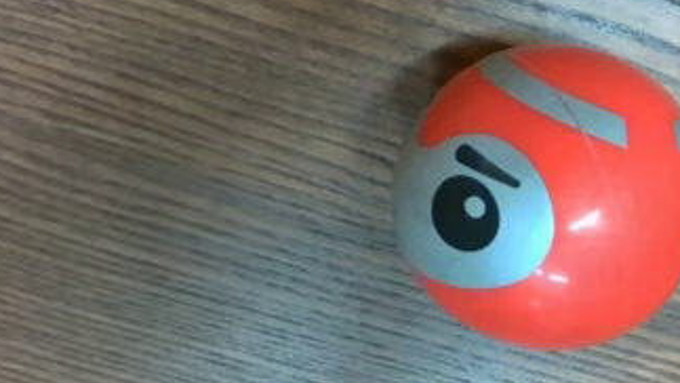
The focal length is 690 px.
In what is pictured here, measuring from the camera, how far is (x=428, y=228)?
116 mm

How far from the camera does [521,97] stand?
11.0 cm

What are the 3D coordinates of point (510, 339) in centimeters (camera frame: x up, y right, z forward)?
(-2.7, 3.1, 11.9)

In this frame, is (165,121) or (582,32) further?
(165,121)

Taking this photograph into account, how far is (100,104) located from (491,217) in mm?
105

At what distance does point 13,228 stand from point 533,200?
0.453 ft

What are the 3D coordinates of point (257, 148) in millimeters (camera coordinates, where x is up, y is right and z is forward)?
(10, -19, 168)

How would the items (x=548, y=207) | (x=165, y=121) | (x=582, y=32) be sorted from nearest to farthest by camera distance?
(x=548, y=207) → (x=582, y=32) → (x=165, y=121)

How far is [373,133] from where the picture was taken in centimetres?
16.2

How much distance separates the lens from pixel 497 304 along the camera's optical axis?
0.112 m

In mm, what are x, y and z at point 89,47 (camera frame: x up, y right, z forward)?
(33, -56, 166)

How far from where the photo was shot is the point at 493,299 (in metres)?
0.112

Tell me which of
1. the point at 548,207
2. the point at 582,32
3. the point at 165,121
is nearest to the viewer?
the point at 548,207

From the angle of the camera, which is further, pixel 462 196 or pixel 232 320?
pixel 232 320

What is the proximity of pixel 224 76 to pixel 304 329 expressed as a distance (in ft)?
0.221

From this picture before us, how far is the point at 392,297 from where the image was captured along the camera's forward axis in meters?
0.175

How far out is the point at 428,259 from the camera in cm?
11.8

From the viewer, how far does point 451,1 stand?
0.493 feet

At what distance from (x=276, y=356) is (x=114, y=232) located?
0.052 meters

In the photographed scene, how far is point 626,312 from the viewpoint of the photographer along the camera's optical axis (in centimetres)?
11.1

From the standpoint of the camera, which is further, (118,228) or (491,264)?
(118,228)

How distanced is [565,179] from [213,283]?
10.6cm

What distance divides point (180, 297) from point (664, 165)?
127 millimetres
